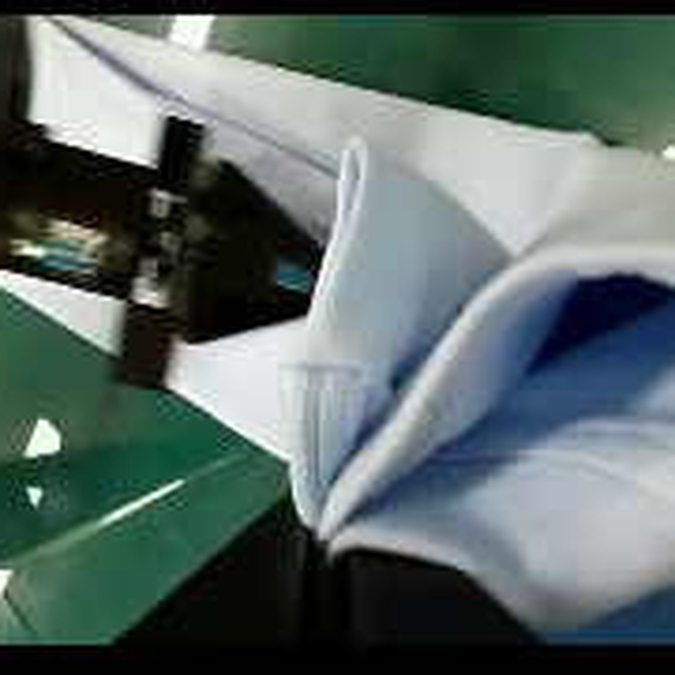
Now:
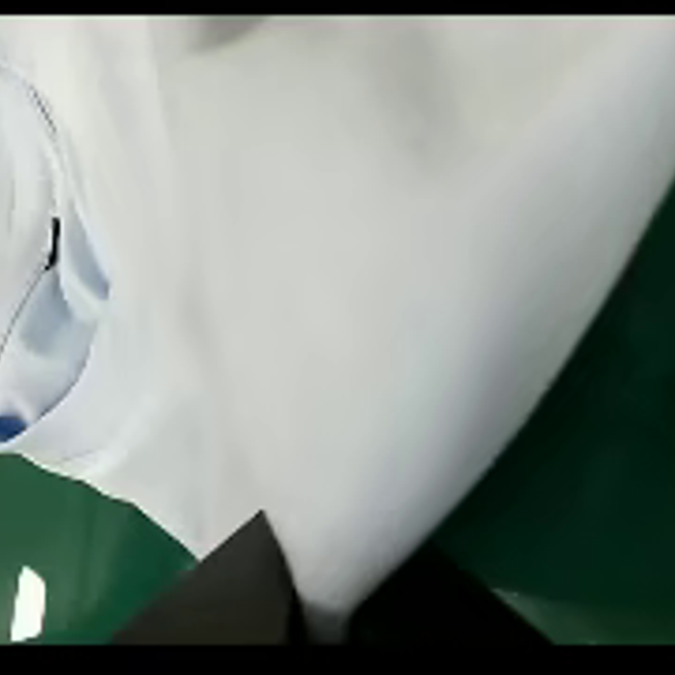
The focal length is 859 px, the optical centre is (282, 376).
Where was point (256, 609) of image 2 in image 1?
on the gripper
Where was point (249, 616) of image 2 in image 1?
on the gripper
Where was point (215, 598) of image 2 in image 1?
on the gripper
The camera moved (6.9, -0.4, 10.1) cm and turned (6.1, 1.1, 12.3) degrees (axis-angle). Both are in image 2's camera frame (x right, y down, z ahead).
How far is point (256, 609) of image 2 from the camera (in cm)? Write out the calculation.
In image 1: it moves with the camera, so can't triangulate
Depth by eye ≈ 11.3 cm
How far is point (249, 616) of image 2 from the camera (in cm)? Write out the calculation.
In image 1: it moves with the camera, so can't triangulate
Depth by eye ≈ 11.1 cm
